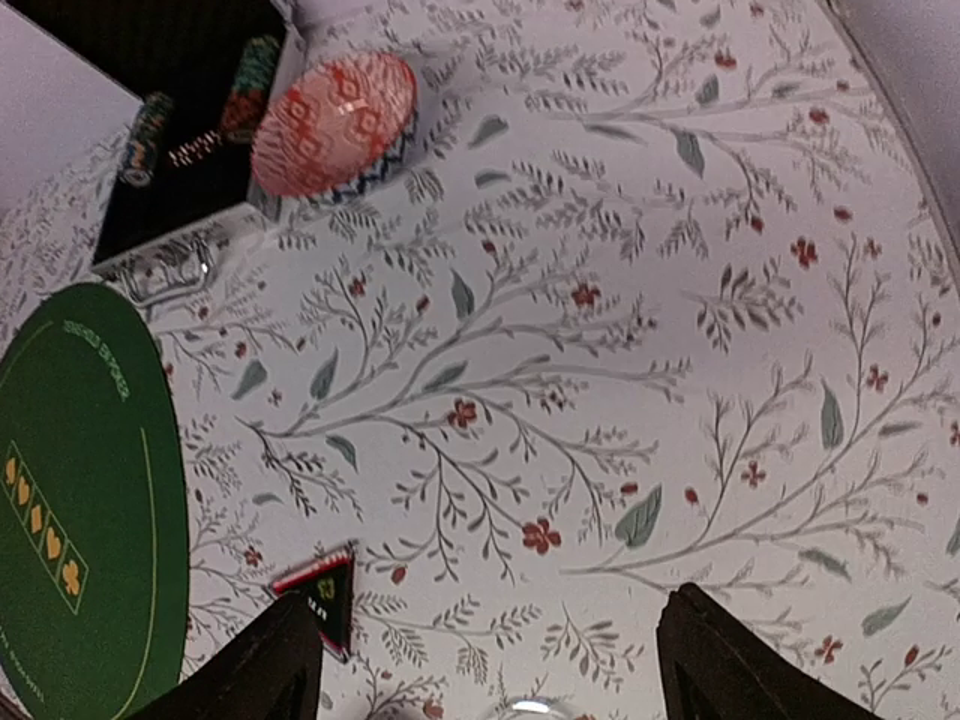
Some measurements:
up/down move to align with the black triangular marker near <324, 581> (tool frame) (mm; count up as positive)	-143
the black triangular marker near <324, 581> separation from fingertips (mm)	210
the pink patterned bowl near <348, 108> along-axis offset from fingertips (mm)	307
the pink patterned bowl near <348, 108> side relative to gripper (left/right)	left
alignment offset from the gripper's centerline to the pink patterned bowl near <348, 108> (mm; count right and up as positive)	(-95, 108)
